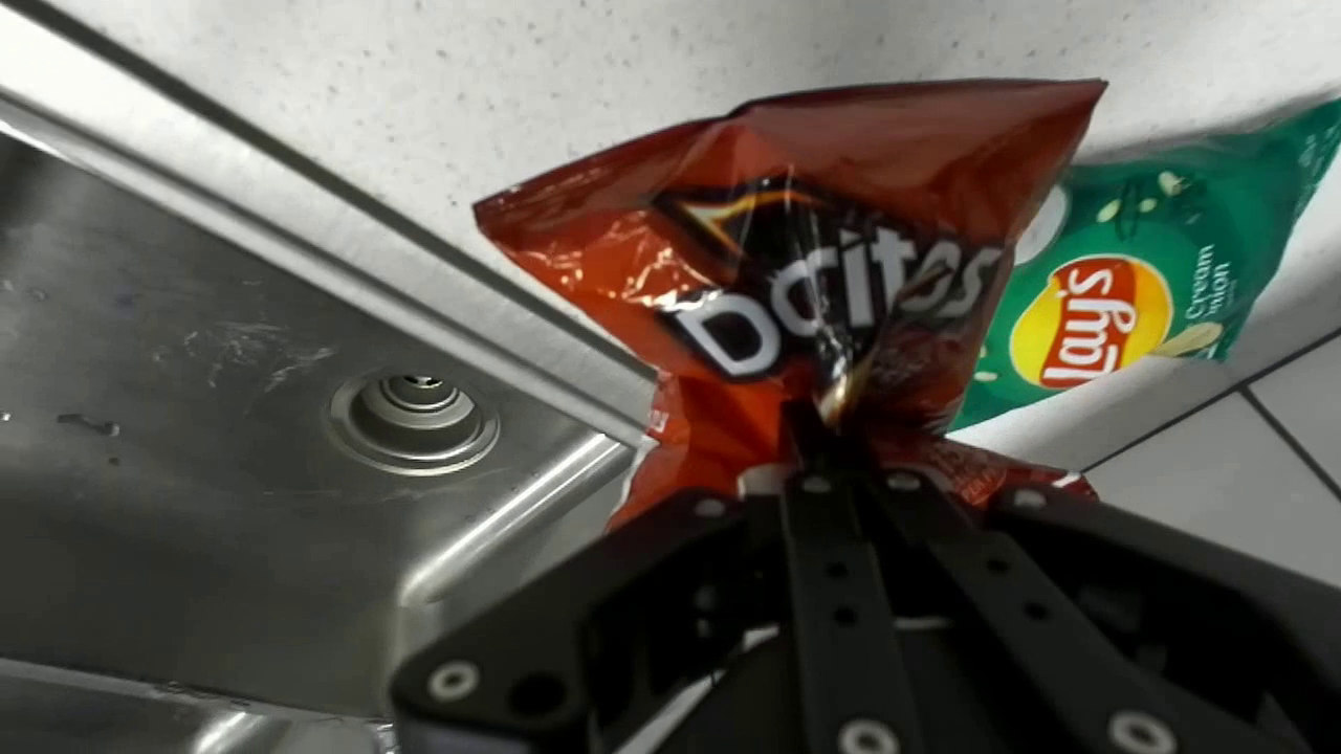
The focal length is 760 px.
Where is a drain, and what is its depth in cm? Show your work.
Location: (412, 425)
Edge pixels: (329, 424), (498, 424)
Size in pixels = 498 - 329 = 169 px
Actual size ~ 11.5 cm
Distance from the camera = focal length * actual size / size in pixels = 760 * 11.5 / 169 = 51.7 cm
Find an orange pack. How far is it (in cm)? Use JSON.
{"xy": [779, 239], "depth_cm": 13.1}
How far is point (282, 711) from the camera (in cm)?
55.7
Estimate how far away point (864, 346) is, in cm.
13.7
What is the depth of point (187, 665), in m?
0.529
